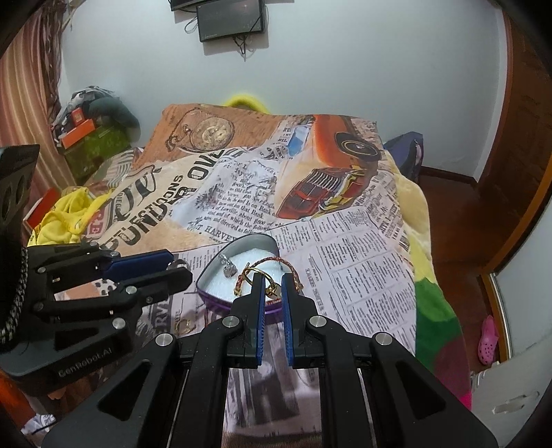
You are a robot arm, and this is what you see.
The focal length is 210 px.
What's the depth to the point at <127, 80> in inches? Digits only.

41.7

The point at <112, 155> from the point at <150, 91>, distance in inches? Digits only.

21.7

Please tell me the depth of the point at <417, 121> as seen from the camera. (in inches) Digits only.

42.6

